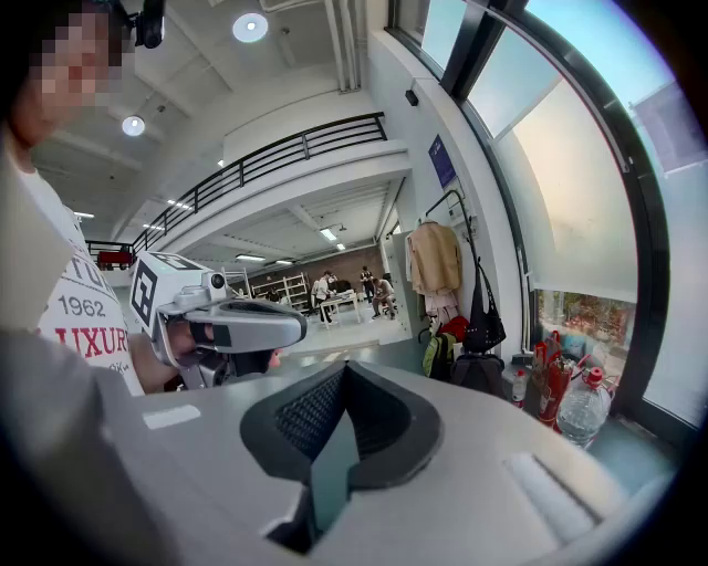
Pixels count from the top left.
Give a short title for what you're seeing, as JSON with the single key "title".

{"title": "Gripper View of a Bright Open Workspace"}

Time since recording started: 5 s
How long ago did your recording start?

My recording started 5 seconds ago.

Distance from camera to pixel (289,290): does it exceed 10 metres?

no

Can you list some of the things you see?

Gripper, person, coat, bags, fire extinguisher, water bottle, windows, railing

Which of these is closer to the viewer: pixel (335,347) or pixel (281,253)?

pixel (335,347)

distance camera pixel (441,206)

1.62 metres

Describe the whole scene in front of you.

I'm looking into a bright, high-ceilinged indoor space with a railed upper level and tall windows on the right. A person in a white printed T-shirt stands close by on the left with a gripper-like device, while other people are around a table in the background. Clothes and bags hang on a rack near the windows.

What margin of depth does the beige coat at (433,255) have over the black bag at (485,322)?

0.69 metres

